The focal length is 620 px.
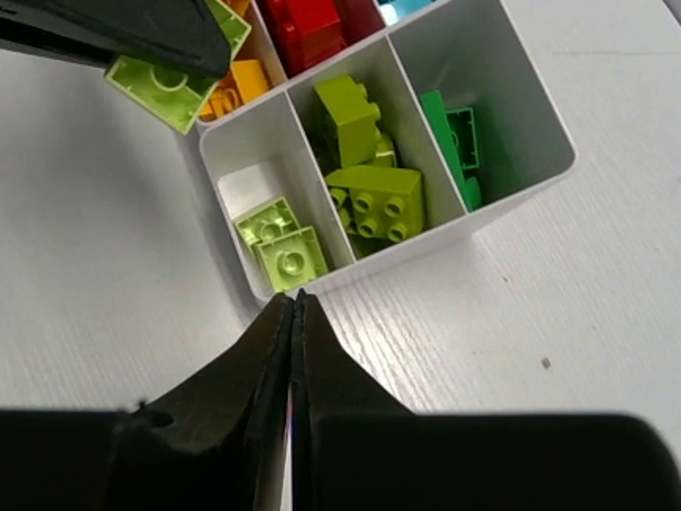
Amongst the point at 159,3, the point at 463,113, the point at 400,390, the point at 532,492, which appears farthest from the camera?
the point at 400,390

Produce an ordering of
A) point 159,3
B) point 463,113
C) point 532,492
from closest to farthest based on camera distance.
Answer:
1. point 532,492
2. point 159,3
3. point 463,113

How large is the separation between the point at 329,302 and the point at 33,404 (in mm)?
178

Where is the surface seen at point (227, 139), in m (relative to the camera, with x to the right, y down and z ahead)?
(-0.061, -0.062, 0.327)

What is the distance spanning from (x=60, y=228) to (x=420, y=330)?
0.739ft

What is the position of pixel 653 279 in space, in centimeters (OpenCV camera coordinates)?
(19.9, 1.5, 39.7)

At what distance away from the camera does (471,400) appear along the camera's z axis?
36.8 cm

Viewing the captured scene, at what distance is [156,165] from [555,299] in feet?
0.860

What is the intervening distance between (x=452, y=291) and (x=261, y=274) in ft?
0.405

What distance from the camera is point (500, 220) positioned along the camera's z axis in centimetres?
39.5

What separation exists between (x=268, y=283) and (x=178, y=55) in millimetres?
154

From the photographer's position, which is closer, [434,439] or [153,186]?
[434,439]

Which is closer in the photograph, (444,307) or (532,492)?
(532,492)

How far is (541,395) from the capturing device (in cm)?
37.3

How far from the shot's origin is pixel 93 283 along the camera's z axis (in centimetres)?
35.9

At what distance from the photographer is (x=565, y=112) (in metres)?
0.417

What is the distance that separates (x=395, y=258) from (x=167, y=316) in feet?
0.455

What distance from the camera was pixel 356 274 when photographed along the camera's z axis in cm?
32.3

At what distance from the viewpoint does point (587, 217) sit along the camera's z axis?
1.318ft

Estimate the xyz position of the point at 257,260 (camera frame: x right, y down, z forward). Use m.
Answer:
(-0.045, 0.002, 0.331)

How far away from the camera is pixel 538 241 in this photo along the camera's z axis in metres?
0.395

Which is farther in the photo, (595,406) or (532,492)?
(595,406)

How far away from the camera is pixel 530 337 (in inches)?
14.98
